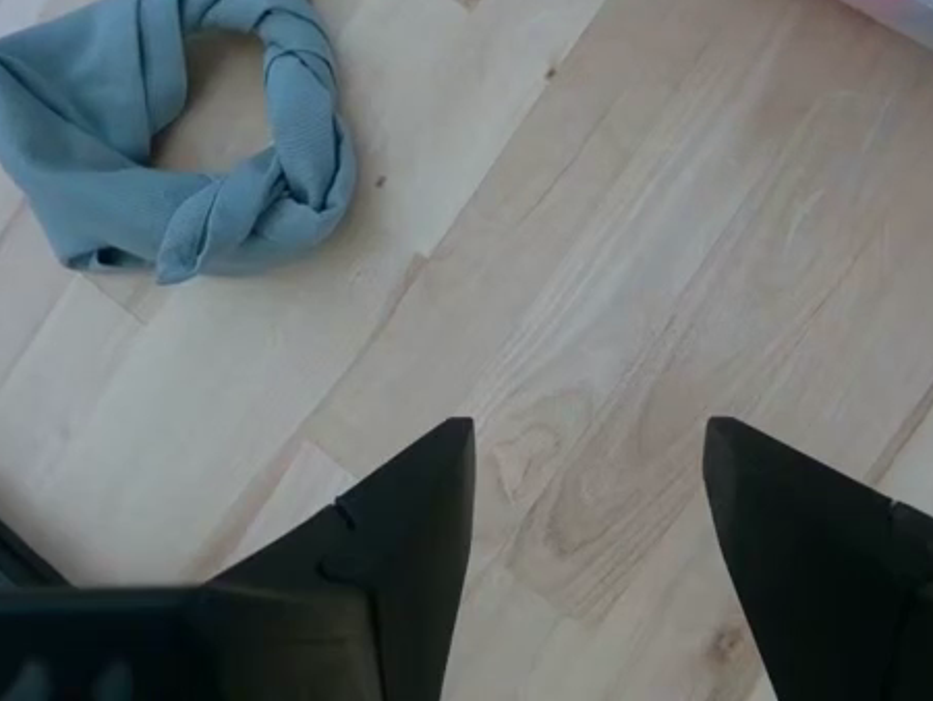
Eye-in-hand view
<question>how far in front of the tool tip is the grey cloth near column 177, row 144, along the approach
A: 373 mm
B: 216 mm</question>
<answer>B</answer>
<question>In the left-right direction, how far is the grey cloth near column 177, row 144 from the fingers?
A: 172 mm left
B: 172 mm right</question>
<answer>A</answer>
